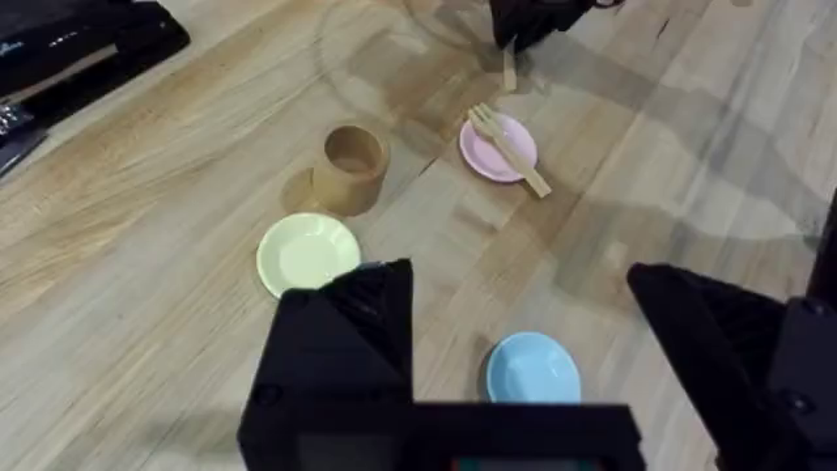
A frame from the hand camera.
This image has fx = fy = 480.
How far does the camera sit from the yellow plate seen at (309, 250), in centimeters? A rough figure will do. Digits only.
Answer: 38
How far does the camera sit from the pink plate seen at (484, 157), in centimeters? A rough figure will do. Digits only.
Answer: 46
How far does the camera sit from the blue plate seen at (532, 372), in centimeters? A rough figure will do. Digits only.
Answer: 38
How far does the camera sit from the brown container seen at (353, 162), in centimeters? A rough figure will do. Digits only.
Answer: 41
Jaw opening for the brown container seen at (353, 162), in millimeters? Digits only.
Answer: 52
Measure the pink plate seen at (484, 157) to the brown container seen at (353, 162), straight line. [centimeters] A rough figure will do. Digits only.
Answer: 13
